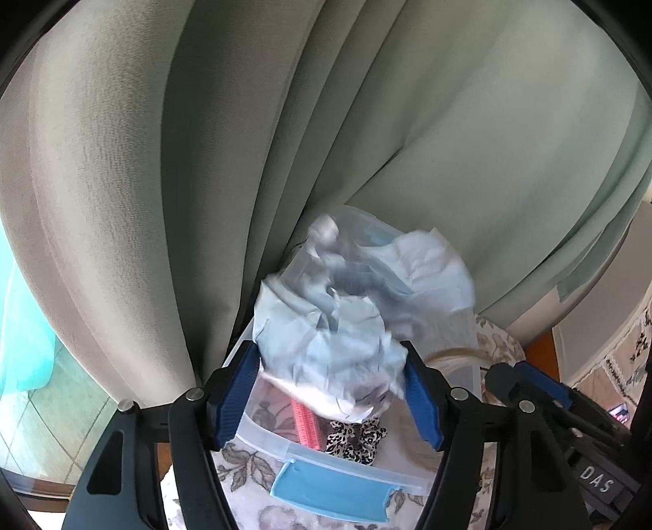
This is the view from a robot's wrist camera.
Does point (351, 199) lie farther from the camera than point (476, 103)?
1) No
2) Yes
2)
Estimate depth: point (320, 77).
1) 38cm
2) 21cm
2)
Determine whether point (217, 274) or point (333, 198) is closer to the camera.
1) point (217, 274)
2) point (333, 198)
1)
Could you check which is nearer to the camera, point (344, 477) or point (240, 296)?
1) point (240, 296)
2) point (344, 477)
2)
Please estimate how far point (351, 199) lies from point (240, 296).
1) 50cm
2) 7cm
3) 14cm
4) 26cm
4)
